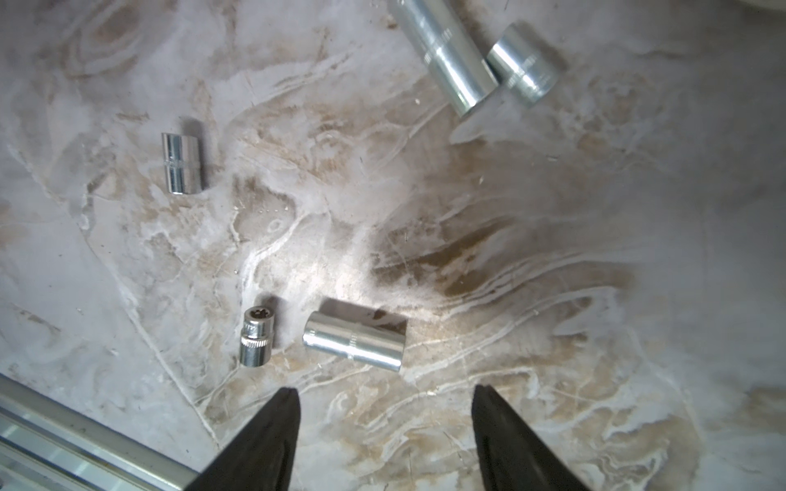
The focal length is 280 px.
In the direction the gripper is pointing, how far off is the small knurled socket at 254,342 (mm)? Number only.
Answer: 39
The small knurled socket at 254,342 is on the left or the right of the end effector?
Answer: left
